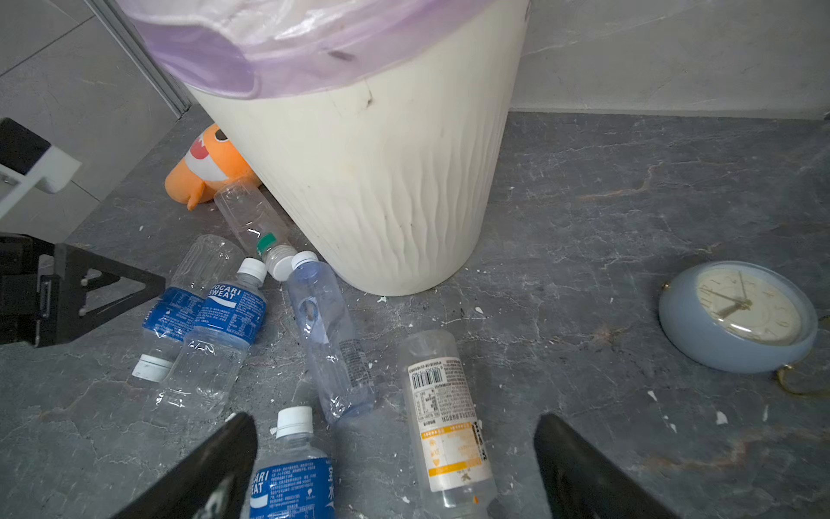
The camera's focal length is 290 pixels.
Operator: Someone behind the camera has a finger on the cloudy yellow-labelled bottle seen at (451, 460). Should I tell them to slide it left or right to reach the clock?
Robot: Right
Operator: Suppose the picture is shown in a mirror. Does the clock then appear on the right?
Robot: No
